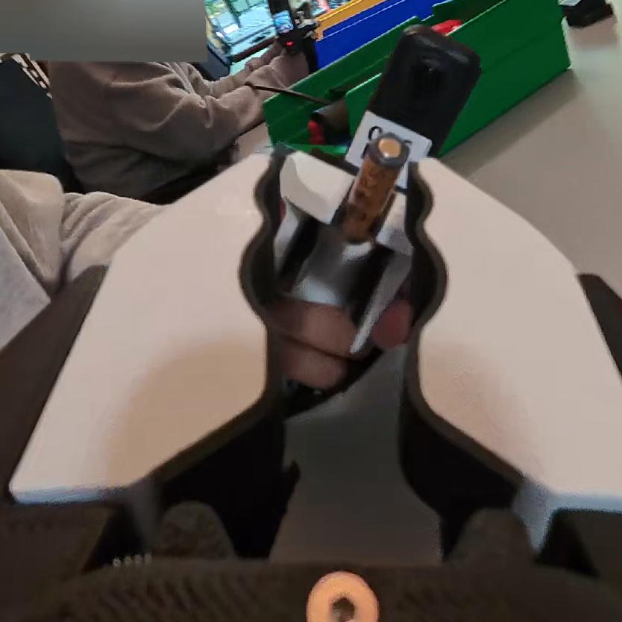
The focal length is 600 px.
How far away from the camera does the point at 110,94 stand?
1.08 m

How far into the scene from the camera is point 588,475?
0.227 ft

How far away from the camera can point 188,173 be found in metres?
1.18

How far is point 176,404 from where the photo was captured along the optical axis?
77mm

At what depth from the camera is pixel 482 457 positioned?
7.1 cm

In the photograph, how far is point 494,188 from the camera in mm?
450

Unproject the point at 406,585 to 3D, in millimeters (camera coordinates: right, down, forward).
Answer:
(9, 23, 58)

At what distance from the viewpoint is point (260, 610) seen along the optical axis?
5.7 cm

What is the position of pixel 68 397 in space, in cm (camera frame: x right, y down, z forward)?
(-2.9, 0.9, 7.8)

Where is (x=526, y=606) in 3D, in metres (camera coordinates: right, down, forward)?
(0.019, 0.024, 0.056)

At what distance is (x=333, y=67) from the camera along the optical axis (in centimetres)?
67.9

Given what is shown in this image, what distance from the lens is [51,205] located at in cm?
43.9
